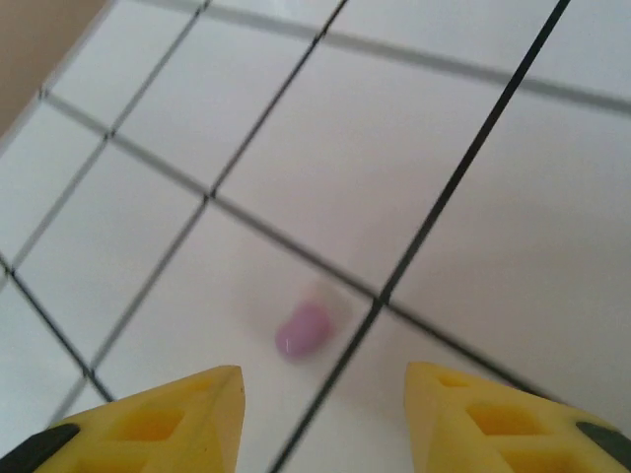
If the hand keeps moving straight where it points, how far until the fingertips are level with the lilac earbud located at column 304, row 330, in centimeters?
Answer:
4.7 cm
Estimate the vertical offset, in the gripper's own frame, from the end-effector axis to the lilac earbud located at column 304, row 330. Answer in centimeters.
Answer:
down 2.3 cm
